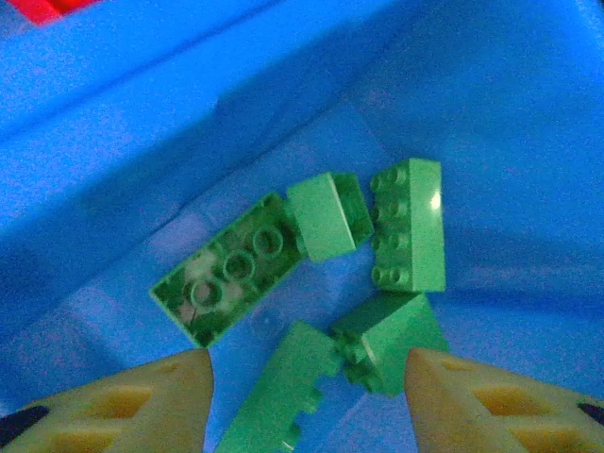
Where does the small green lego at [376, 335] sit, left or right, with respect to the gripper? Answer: right
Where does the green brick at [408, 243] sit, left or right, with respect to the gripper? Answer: right
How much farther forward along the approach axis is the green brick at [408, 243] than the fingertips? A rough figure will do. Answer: 8 centimetres
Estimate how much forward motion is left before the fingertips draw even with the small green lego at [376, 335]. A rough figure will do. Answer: 5 centimetres
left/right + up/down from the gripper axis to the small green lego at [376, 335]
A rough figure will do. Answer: right by 3 centimetres, down by 4 centimetres
